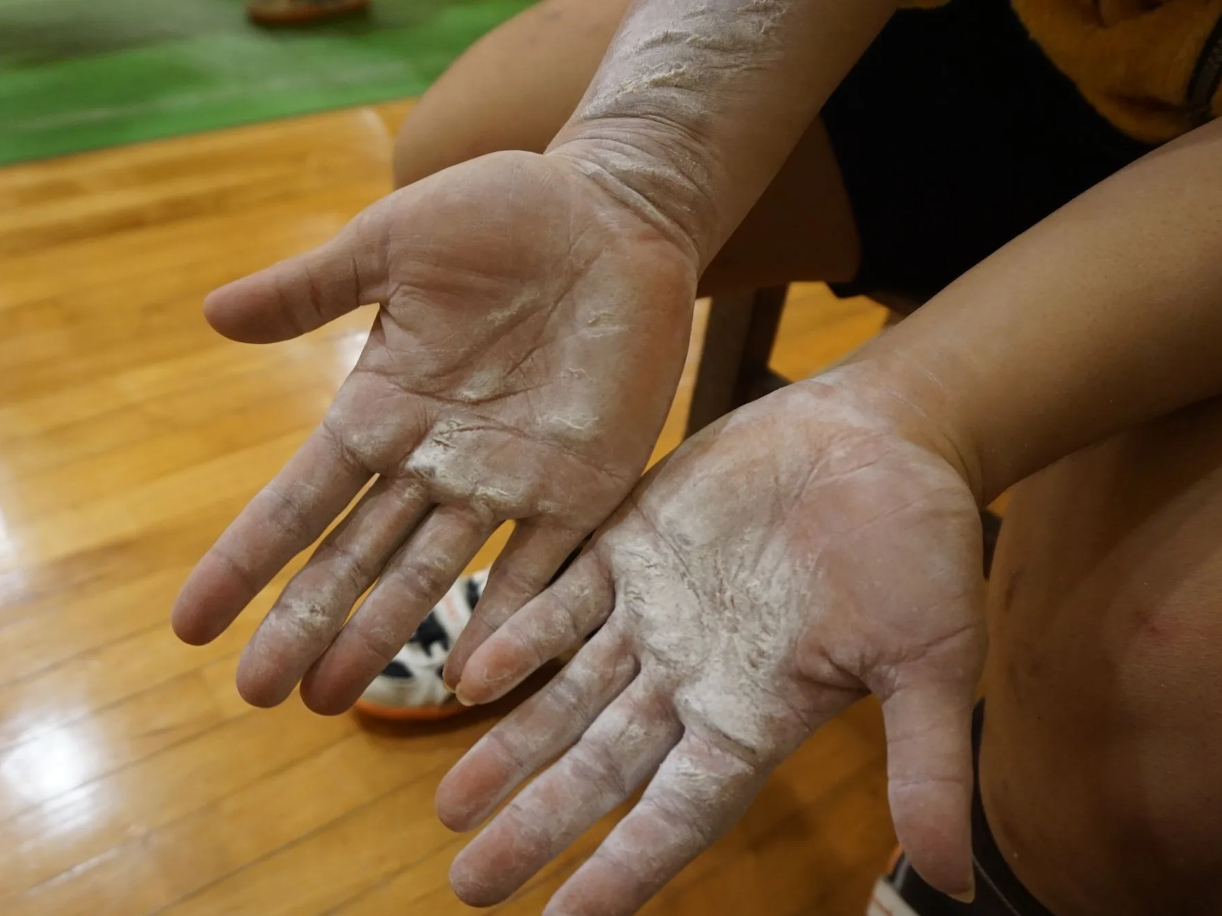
how far apart the point at <764, 443> and the sneaker at <425, 662>
Round it.
Answer:
I get 0.26 meters.
how far apart the point at <1165, 724> and the point at <836, 770>
Round it.
Answer:
I get 0.25 meters.
Can you tell how far the sneaker at <425, 662> is from the camera? Round it.
Answer:
0.55 meters, roughly.
What's the distance from my viewpoint to the point at <759, 683>? Round it.
Answer:
Roughly 0.32 meters from the viewpoint.
Is the point at <836, 770> less than 0.2 meters away from where the picture was taken? Yes or no?
Answer:
no
What's the range from the camera to the point at <1165, 724>? Round it.
Answer:
Estimated at 0.32 meters.
